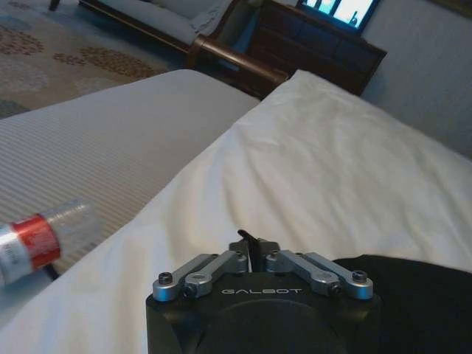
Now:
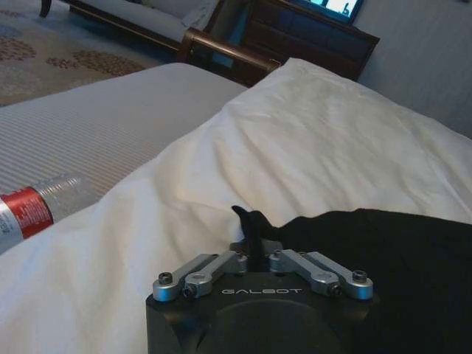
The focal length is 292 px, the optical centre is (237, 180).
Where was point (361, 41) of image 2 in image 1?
[368, 54]
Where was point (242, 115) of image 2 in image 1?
[250, 142]
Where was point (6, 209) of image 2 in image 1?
[15, 238]
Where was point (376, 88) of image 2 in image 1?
[380, 100]
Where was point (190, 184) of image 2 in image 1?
[200, 229]
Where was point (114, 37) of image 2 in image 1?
[122, 35]
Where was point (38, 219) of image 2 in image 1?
[47, 249]
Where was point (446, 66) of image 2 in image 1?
[451, 82]
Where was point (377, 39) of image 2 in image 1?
[385, 53]
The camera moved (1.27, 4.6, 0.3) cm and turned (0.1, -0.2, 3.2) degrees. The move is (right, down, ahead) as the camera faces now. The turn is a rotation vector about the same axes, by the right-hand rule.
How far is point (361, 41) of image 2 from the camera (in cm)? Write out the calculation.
Same point in image 1: (368, 54)
Lens distortion: small
With the camera's turn undone = (368, 54) rotated by (-0.1, 0.2, -3.2) degrees = (362, 47)
Shift in y = 47 - 41 = 6 px, too small to triangulate
Estimated depth ≈ 247.8 cm
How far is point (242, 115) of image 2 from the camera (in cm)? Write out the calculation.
Same point in image 1: (250, 142)
Lens distortion: small
With the camera's turn undone = (250, 142) rotated by (-0.1, 0.2, -3.2) degrees = (249, 142)
Shift in y = 142 - 115 = 27 px
Pixels from centre = 142 - 180 = -38 px
Depth = (focal length · move down - pixels from centre · move ahead) / shift = (292 · 4.6 - (-38) · 0.3) / 27 = (1343.2 - (-11.4)) / 27 = 1354.6 / 27 = 50.2 cm
